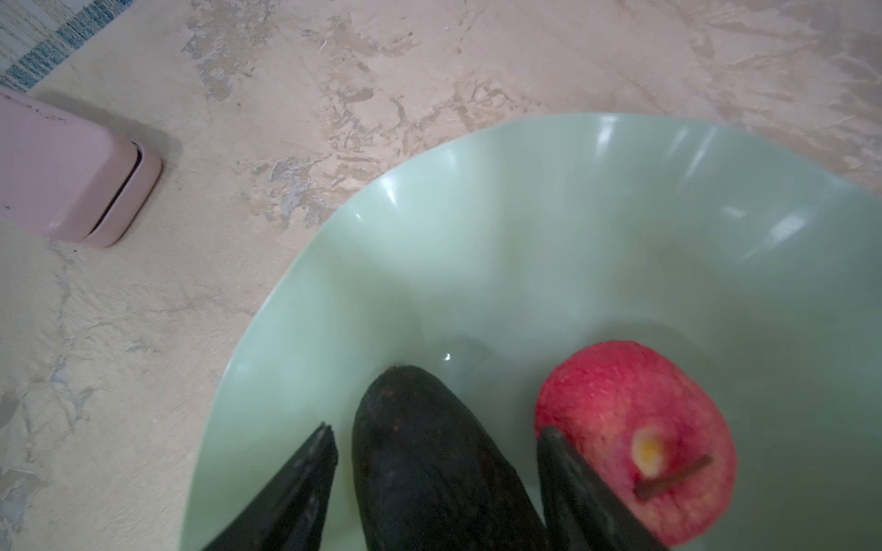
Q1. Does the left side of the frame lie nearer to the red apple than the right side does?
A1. no

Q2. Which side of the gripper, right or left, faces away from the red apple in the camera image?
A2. left

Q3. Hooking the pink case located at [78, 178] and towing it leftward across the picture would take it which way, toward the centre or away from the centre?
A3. away from the centre

